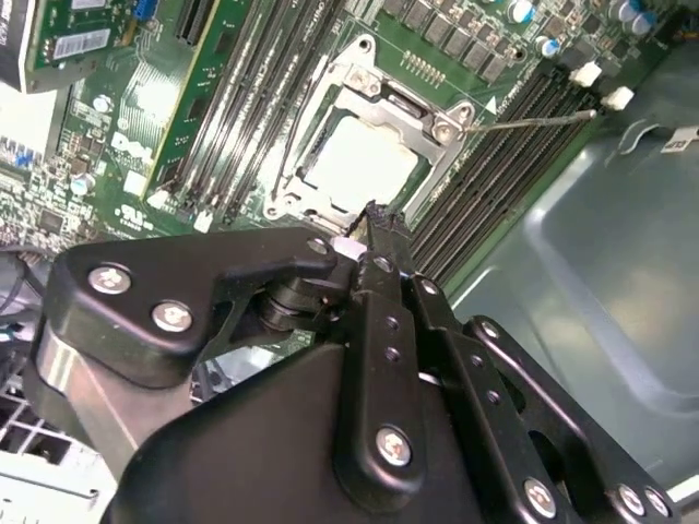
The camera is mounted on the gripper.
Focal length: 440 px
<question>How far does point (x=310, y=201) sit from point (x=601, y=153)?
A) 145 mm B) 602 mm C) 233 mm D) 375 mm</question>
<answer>A)</answer>
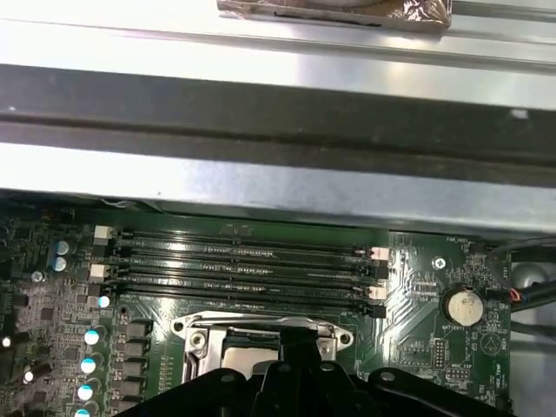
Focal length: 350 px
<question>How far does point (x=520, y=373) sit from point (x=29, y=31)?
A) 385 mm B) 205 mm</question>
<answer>A)</answer>
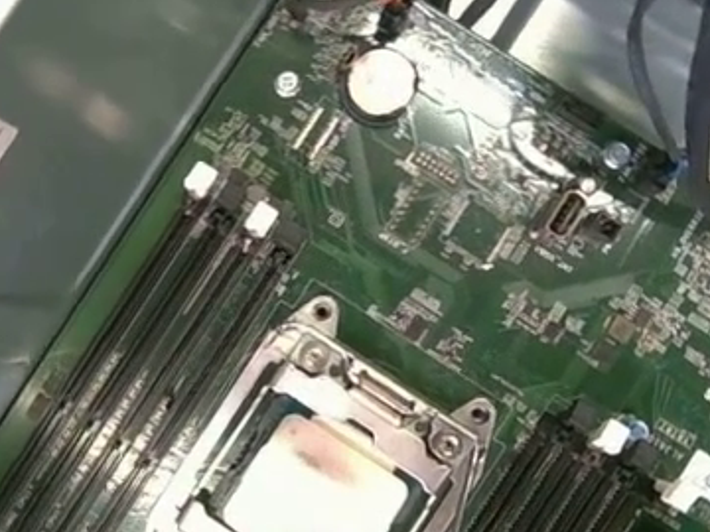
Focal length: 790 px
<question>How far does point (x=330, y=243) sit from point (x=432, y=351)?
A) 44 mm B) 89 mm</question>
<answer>A)</answer>
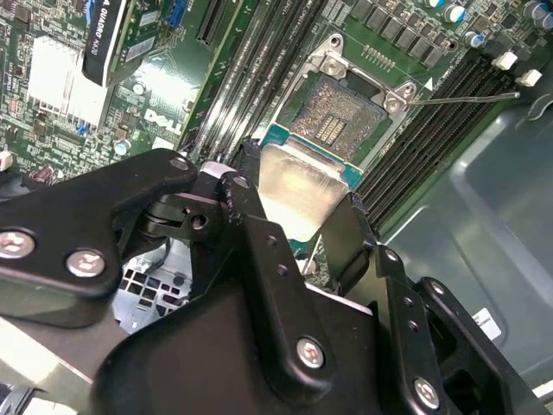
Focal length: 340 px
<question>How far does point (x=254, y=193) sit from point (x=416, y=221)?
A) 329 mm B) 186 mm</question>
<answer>B)</answer>
